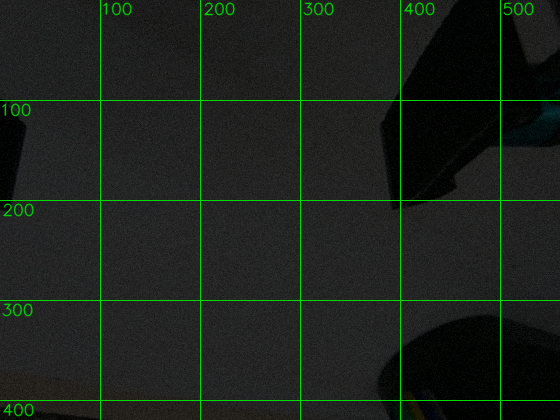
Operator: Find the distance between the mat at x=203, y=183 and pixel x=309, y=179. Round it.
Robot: 6 cm
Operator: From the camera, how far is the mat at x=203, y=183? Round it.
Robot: 22 cm
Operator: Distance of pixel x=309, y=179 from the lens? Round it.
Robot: 23 cm
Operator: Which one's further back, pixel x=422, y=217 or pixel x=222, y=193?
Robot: pixel x=422, y=217
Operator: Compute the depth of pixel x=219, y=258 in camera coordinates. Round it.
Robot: 25 cm
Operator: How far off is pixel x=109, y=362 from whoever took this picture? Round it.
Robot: 28 cm
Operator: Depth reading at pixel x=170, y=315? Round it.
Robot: 27 cm
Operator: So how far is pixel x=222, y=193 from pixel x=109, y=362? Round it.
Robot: 17 cm
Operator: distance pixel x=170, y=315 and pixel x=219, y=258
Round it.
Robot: 6 cm
